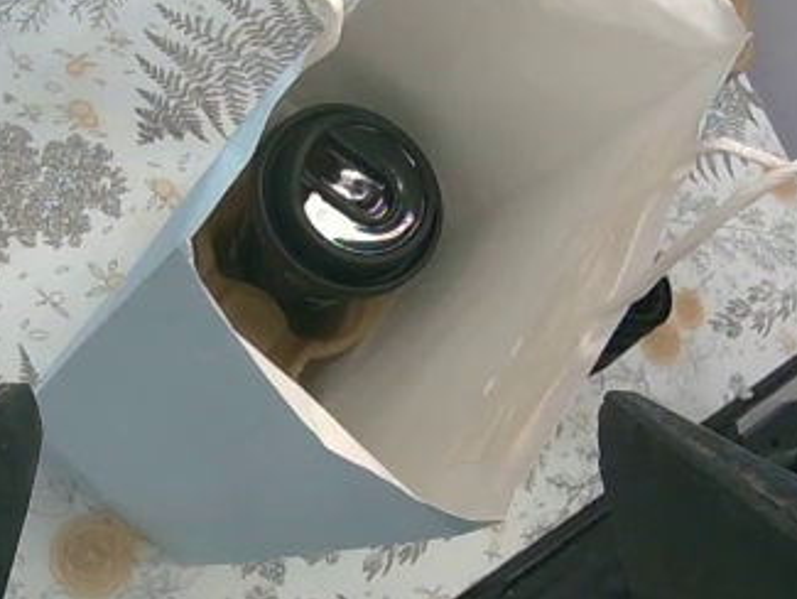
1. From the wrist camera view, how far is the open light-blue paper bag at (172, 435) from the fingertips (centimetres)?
16.7 cm
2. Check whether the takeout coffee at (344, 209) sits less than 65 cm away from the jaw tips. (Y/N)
Y
